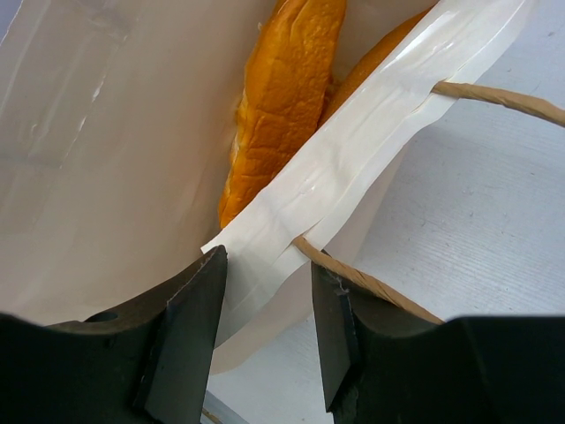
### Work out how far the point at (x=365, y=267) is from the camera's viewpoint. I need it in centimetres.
approximately 38 cm

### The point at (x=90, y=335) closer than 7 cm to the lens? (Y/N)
Y

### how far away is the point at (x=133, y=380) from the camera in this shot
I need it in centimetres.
approximately 6 cm

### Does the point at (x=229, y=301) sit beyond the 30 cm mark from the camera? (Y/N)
N

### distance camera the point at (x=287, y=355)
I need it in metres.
approximately 0.39 m

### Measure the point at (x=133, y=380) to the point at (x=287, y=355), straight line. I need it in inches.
approximately 14 in

